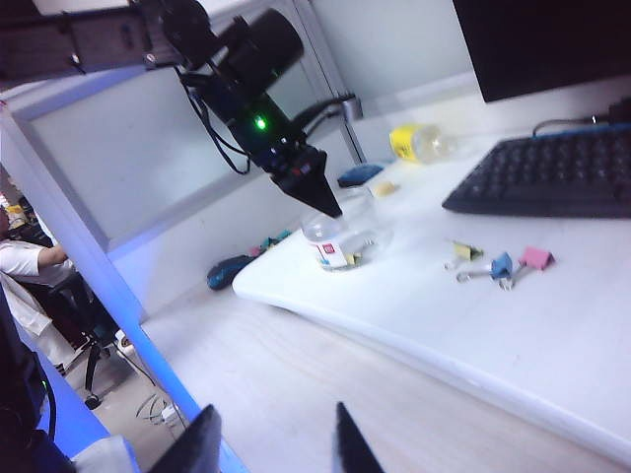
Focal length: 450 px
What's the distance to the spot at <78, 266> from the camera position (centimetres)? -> 78.9 centimetres.
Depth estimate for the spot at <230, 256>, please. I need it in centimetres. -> 92.6 centimetres.
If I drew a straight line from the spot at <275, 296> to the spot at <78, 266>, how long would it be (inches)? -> 16.9 inches.
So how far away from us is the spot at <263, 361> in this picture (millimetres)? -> 558 millimetres.
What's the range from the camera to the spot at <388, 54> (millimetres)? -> 847 millimetres.
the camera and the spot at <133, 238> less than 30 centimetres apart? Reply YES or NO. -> NO.
